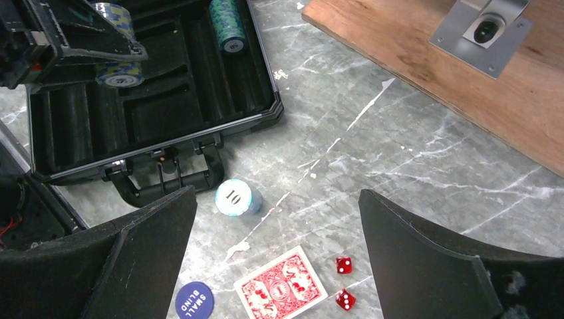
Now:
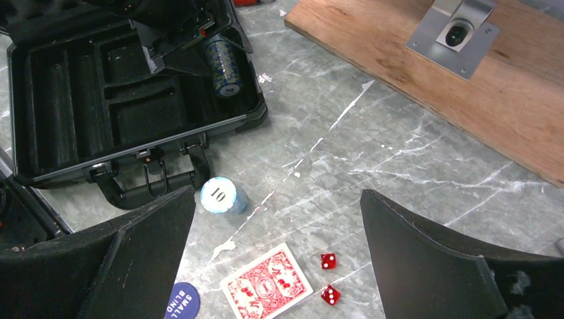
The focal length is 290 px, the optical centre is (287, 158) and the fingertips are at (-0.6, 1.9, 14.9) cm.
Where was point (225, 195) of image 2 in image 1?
[240, 198]
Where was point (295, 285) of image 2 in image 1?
[310, 289]
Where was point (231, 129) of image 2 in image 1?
[246, 129]
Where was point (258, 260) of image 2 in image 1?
[273, 263]
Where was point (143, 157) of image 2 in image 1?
[157, 156]
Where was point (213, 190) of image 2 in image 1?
[228, 192]
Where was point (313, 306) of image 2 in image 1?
[327, 309]
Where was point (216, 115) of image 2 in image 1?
[231, 114]
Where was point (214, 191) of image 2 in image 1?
[229, 194]
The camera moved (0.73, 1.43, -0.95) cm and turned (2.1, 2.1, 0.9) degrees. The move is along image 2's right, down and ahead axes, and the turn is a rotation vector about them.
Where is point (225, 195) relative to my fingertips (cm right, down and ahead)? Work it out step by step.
Same point in image 1: (240, 198)
Lens distortion: small
Without the rotation = (240, 198) rotated by (-2.1, -2.1, -0.9) degrees = (229, 210)
Parallax in y = 210 - 195 = 15 px
Pixels from centre = 210 - 158 = 52 px
Depth = (focal length * move down - pixels from centre * move ahead) / parallax = (290 * 1.43 - 52 * (-0.95)) / 15 = (414.7 - (-49.4)) / 15 = 464.1 / 15 = 30.9 cm
Right of the camera = (x - centre x) * depth / focal length = (225 - 287) * 30.9 / 290 = -6.6 cm
Down from the camera = (y - centre y) * depth / focal length = (195 - 158) * 30.9 / 290 = 3.9 cm
From the fingertips = (right, down, depth) - fingertips = (-6.6, 3.9, 30.9) - (-0.6, 1.9, 14.9) = (-6.0, 2.0, 16.0) cm
Would closing now pinch that exact spot? no
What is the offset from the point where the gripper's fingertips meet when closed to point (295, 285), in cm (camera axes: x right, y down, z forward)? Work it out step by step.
Same point in image 1: (310, 289)
Lens distortion: small
Without the rotation = (310, 289) rotated by (-2.1, -2.1, -0.9) degrees = (302, 301)
Parallax in y = 301 - 285 = 16 px
Pixels from centre = 301 - 158 = 143 px
Depth = (focal length * move down - pixels from centre * move ahead) / parallax = (290 * 1.43 - 143 * (-0.95)) / 16 = (414.7 - (-135.85)) / 16 = 550.55 / 16 = 34.4 cm
Right of the camera = (x - centre x) * depth / focal length = (295 - 287) * 34.4 / 290 = 0.9 cm
Down from the camera = (y - centre y) * depth / focal length = (285 - 158) * 34.4 / 290 = 15.1 cm
From the fingertips = (right, down, depth) - fingertips = (0.9, 15.1, 34.4) - (-0.6, 1.9, 14.9) = (1.5, 13.2, 19.5) cm
Would closing now pinch that exact spot? no
